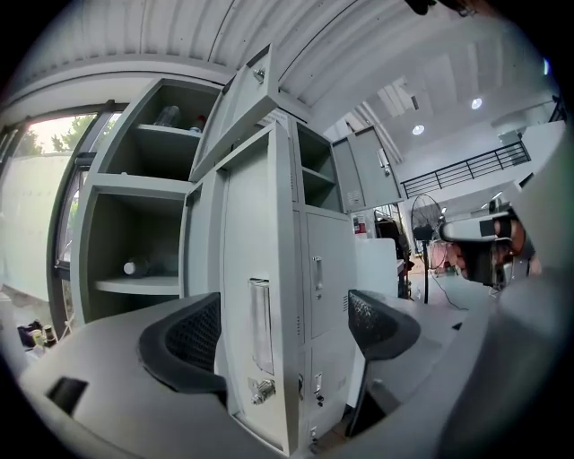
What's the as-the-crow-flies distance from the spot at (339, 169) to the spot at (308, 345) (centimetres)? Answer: I get 76.1 centimetres.
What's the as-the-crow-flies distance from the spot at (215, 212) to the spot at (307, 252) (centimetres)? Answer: I get 30.8 centimetres.
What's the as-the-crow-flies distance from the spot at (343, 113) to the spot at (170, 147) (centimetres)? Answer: I get 164.3 centimetres.
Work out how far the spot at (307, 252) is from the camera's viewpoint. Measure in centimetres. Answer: The depth is 41.5 centimetres.
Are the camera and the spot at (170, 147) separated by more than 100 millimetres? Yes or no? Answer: Yes
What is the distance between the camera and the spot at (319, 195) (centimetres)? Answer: About 76.6 centimetres from the camera.
